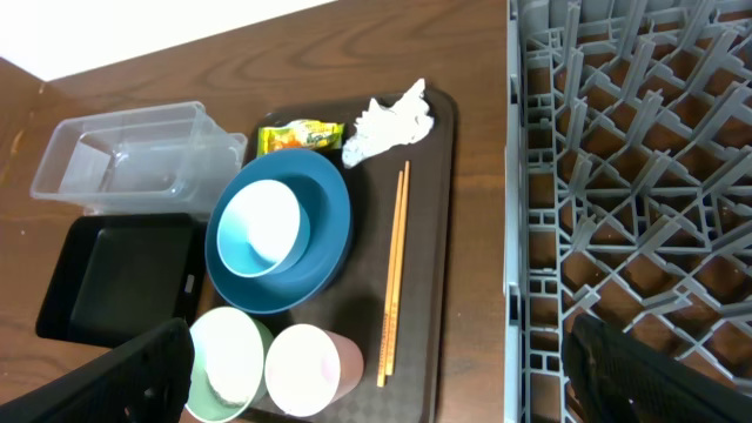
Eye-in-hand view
**Does reaching the brown tray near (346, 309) mean moving the hand left or right?**
Left.

**How far should the end effector advance along its axis to be level with the brown tray?**
Approx. 10.8in.

